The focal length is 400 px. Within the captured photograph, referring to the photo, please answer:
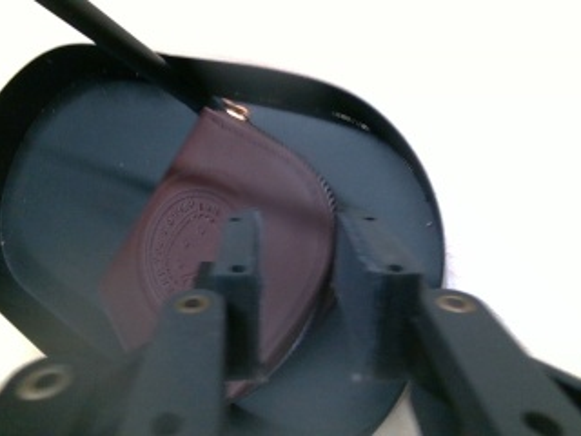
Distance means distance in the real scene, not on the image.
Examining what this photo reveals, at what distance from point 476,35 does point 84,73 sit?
0.225 meters

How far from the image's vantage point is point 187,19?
0.235m

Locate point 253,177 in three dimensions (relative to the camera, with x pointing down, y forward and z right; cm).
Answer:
(-1.6, 15.4, -1.5)

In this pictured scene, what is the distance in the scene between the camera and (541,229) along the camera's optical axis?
0.137 metres

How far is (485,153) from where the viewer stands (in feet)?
0.492

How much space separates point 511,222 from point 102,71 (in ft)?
0.784

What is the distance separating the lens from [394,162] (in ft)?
0.523

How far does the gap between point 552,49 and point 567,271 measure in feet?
0.267

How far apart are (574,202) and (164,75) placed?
0.173 meters

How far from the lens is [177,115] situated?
0.214 metres

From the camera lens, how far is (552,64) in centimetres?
14.9

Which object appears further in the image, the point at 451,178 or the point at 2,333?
the point at 2,333

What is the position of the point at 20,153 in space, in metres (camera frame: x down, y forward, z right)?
(-0.046, 0.264, -0.190)

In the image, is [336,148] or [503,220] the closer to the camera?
[503,220]

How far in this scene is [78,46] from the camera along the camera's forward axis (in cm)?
22.1

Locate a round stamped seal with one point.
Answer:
(189, 238)

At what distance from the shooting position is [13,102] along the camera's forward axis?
0.249 meters

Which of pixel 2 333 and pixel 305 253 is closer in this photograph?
pixel 305 253
